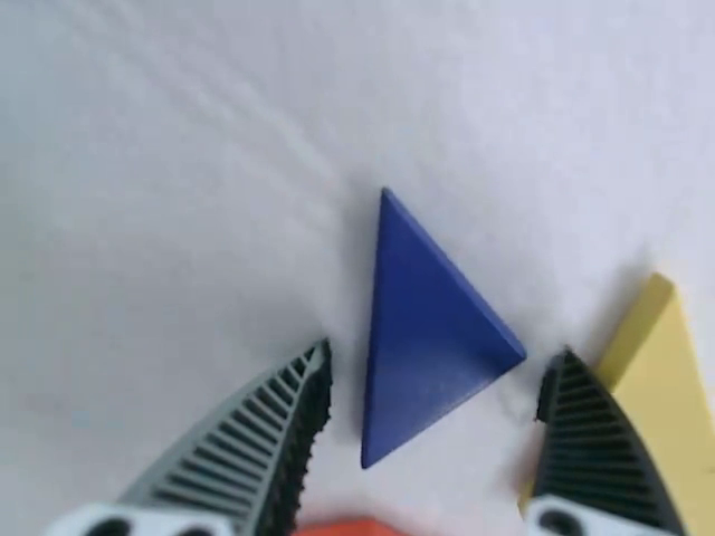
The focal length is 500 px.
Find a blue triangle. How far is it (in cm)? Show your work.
Location: (431, 329)
Edges: (371, 328), (519, 339)
Span in the image = sqrt((519 - 371)**2 + (339 - 328)**2) = 148 px
Real span ~ 3.4 cm
Depth = focal length * real span / span in the image = 500 * 3.4 / 148 = 11.5 cm
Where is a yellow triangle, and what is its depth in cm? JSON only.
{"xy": [671, 391], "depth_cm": 11.5}
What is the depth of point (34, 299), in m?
0.115
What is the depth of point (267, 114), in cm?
10.3
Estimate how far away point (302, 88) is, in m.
0.101
